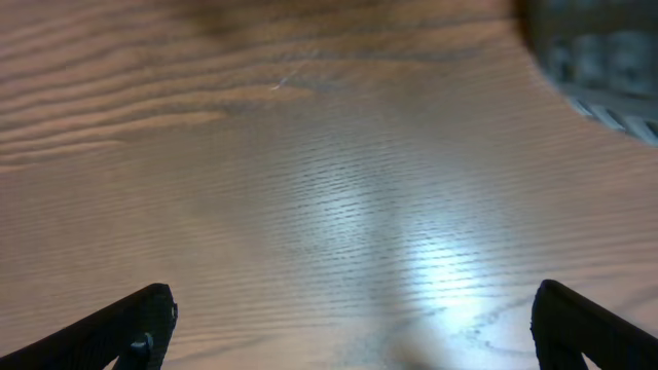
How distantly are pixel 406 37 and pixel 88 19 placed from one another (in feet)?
0.633

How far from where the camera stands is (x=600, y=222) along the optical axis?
0.233 meters

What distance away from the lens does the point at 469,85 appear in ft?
0.675

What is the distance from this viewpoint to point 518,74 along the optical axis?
0.202 meters

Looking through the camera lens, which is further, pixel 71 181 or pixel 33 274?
pixel 33 274

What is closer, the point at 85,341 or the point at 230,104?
the point at 85,341

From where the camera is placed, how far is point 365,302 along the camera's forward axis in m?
0.264

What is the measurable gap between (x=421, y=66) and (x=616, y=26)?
0.100 m

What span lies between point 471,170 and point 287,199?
0.127 meters

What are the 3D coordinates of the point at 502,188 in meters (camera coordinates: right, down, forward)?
(0.117, 0.002, 0.227)

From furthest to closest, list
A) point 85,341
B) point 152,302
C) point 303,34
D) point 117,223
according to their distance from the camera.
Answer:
point 117,223 > point 303,34 > point 152,302 > point 85,341

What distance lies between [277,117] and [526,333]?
25.9 centimetres

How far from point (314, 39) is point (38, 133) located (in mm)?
199

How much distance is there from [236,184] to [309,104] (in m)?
0.076

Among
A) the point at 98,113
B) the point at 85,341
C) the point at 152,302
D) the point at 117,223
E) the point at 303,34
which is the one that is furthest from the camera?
the point at 117,223

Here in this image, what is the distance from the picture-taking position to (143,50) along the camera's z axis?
0.676 ft

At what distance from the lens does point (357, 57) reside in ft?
0.665

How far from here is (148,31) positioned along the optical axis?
20.2 centimetres

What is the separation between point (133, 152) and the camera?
229 mm

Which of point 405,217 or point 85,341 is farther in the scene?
point 405,217

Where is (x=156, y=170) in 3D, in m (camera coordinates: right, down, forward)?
(-0.122, -0.011, 0.232)

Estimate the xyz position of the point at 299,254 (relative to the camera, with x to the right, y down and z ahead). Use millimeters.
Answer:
(-24, 52, 251)

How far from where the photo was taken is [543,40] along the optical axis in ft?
0.565
